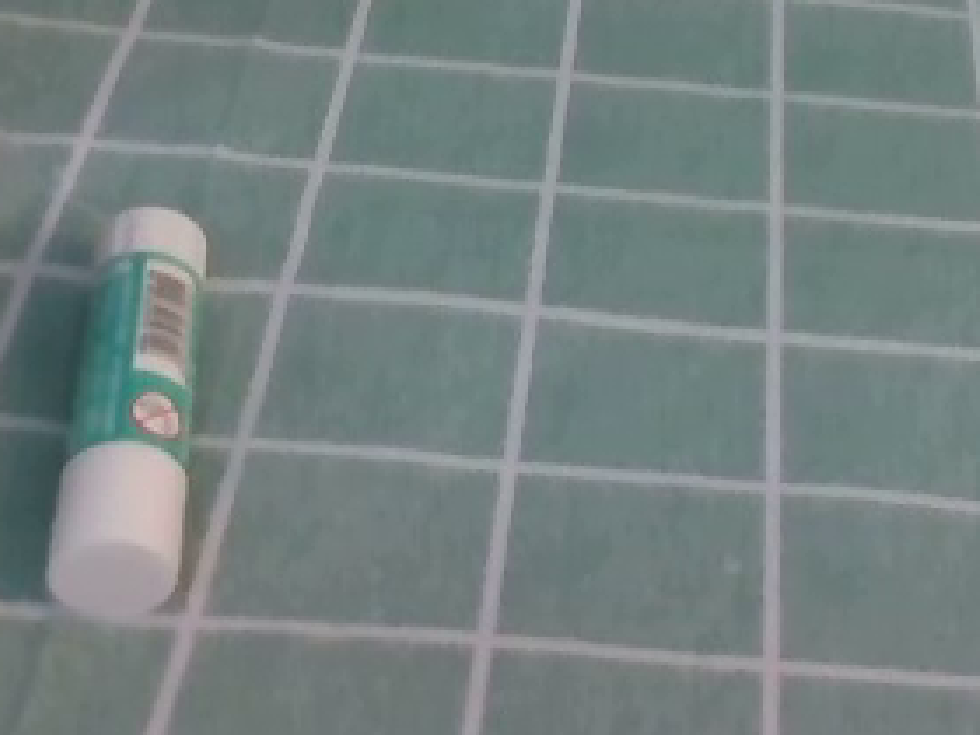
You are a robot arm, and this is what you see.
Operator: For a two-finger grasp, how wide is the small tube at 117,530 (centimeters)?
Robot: 1.8 centimeters
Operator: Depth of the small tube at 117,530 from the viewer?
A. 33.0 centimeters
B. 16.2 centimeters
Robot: A
